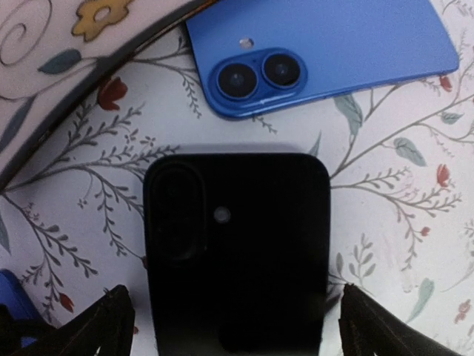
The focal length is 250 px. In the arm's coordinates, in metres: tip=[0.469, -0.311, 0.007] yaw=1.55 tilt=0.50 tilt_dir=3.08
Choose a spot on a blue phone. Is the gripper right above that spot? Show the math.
Blue phone: pixel (333, 51)
Where the gripper would land: (235, 302)
Error right in the picture ~ 0.042 m
Error up in the picture ~ 0.104 m
Picture right, in the arm's axes = (cos(yaw), sin(yaw)) = (cos(1.55), sin(1.55)) = (0.021, 1.000)
Picture up, in the arm's axes = (-sin(yaw), cos(yaw)) = (-1.000, 0.021)
Move = error right * picture right + error up * picture up = 0.042 * (0.021, 1.000) + 0.104 * (-1.000, 0.021) = (-0.103, 0.044) m
New position = tip + move = (0.469, -0.311) + (-0.103, 0.044) = (0.366, -0.267) m
Length of the move = sqrt((-0.103)**2 + 0.044**2) = 0.112 m
Lined up (within 0.02 m)? 0.112 >= 0.02, so no
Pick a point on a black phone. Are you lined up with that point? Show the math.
Black phone: pixel (237, 259)
Where the gripper would land: (235, 302)
Error right in the picture ~ 0.001 m
Error up in the picture ~ 0.020 m
Picture right, in the arm's axes = (cos(yaw), sin(yaw)) = (cos(1.55), sin(1.55)) = (0.021, 1.000)
Picture up, in the arm's axes = (-sin(yaw), cos(yaw)) = (-1.000, 0.021)
Move = error right * picture right + error up * picture up = 0.001 * (0.021, 1.000) + 0.020 * (-1.000, 0.021) = (-0.020, 0.001) m
New position = tip + move = (0.469, -0.311) + (-0.020, 0.001) = (0.449, -0.310) m
Length of the move = sqrt((-0.020)**2 + 0.001**2) = 0.02002 m
Lined up (within 0.02 m)? 0.02002 >= 0.02, so no
